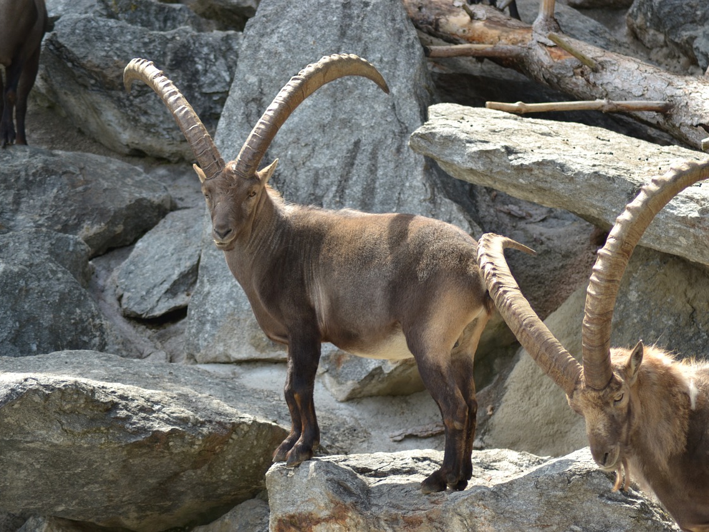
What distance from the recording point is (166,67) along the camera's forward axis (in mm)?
23773

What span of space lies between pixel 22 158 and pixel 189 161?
11.2ft

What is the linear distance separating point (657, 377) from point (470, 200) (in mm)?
9834

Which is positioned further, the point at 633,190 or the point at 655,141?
the point at 655,141

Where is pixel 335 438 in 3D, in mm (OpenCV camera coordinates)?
(-164, 1465, 15104)

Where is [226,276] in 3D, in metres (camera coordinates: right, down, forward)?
(-1.29, 0.11, 17.87)

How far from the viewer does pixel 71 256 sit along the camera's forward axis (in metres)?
19.2

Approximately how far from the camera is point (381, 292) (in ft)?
36.0

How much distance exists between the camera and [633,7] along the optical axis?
24.5m

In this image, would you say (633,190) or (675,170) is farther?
(633,190)

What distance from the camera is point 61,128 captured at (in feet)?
84.9

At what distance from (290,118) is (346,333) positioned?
27.0 feet

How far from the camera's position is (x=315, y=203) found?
1813cm

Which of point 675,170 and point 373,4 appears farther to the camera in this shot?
point 373,4

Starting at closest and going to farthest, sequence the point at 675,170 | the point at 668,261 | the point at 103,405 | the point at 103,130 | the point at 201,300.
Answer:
the point at 675,170 < the point at 103,405 < the point at 668,261 < the point at 201,300 < the point at 103,130

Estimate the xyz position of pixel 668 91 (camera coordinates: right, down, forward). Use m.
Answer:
(3.00, -1.66, 16.99)

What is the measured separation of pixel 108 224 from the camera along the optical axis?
21.6 m

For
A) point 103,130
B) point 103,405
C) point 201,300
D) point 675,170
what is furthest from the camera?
point 103,130

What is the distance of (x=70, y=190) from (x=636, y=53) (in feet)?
25.6

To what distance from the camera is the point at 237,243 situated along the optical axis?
12.0 meters

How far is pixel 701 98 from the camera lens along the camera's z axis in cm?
1628

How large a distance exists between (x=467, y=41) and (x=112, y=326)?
592cm

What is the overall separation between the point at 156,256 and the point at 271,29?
2940 millimetres
